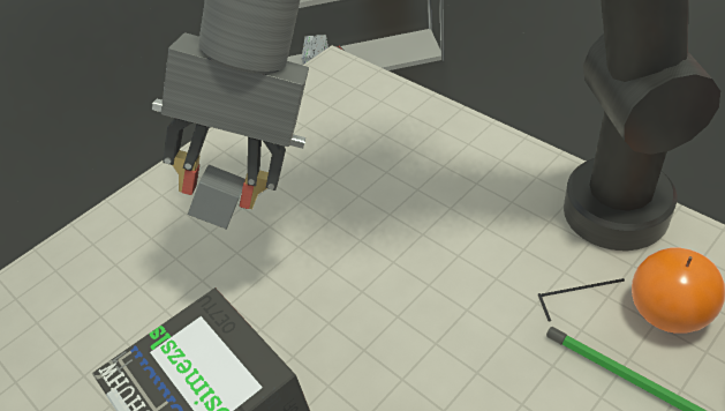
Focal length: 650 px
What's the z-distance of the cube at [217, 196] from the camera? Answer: 19.3 in.
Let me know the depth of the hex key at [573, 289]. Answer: 21.6 in.
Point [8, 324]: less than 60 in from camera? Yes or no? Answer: Yes.
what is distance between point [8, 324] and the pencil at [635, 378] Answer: 21.2 in.
